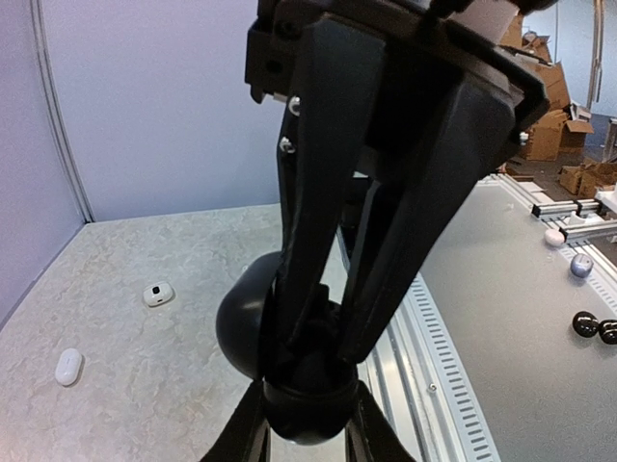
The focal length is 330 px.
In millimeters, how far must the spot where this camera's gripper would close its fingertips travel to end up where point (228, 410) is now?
325

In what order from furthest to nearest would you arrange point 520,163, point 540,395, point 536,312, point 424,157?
point 520,163
point 536,312
point 540,395
point 424,157

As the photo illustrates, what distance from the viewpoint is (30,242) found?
0.614 m

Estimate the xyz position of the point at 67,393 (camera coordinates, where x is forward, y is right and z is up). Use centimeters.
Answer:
(35.2, -35.2, -24.6)

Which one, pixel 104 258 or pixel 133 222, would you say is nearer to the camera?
pixel 104 258

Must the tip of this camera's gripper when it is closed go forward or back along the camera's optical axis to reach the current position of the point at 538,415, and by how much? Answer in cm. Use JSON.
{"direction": "forward", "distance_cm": 19.3}

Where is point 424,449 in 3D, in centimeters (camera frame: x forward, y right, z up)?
(28.7, 13.0, -24.4)

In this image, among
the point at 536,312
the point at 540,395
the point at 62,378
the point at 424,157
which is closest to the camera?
the point at 424,157

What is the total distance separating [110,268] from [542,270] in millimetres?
879

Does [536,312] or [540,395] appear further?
[536,312]

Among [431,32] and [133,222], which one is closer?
[431,32]

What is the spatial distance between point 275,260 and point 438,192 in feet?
0.153

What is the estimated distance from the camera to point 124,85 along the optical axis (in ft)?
2.283

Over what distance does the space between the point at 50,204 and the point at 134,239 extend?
0.958 feet

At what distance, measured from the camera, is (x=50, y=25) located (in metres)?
0.579

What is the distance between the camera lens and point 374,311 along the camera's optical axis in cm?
7.2

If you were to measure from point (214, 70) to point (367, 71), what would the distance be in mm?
752

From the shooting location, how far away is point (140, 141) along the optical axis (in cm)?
77.6

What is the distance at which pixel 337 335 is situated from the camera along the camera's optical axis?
7.9 cm

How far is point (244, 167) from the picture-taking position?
832 mm

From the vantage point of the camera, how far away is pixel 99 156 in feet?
2.580

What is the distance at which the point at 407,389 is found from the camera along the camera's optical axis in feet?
1.176

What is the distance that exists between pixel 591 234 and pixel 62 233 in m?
1.363

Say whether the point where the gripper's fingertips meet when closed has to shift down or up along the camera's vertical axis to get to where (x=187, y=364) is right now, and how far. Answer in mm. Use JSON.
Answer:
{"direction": "down", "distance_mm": 141}

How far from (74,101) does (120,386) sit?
75.1 centimetres

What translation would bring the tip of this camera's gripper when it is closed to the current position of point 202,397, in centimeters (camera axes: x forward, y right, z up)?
(27.5, -13.2, -16.5)

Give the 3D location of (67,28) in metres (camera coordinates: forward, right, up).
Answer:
(0.593, -0.626, 0.521)
